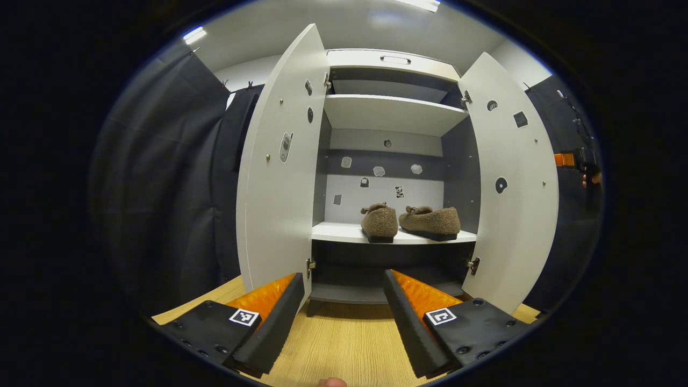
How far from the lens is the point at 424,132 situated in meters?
0.655

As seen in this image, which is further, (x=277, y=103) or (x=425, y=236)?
(x=425, y=236)

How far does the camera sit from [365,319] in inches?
15.50

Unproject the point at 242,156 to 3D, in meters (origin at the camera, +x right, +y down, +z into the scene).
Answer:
(-0.112, -0.052, 0.162)

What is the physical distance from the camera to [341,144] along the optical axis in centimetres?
74.4

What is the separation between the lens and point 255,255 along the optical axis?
17.4cm

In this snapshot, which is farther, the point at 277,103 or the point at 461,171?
the point at 461,171

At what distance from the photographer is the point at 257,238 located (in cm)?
18.2

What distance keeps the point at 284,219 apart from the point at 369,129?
0.620 meters

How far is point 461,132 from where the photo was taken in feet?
1.564

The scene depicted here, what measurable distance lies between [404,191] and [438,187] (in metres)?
0.179

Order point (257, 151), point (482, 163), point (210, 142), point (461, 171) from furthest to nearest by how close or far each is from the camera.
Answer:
point (210, 142)
point (461, 171)
point (482, 163)
point (257, 151)

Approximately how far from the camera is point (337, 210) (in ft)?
2.583

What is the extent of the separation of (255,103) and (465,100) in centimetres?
119.9

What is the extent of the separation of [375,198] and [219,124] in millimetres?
1041

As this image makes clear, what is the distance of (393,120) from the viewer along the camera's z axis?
1.908 feet

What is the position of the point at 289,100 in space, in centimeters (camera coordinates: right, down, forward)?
(-8.7, -17.6, 22.6)
